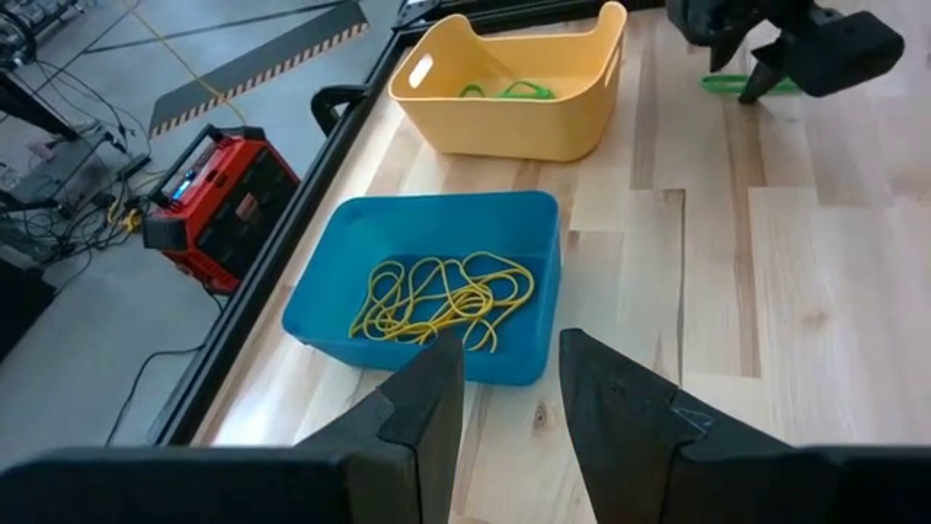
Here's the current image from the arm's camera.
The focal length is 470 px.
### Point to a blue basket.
[424, 277]

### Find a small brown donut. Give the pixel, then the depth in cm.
This photo doesn't show any small brown donut.

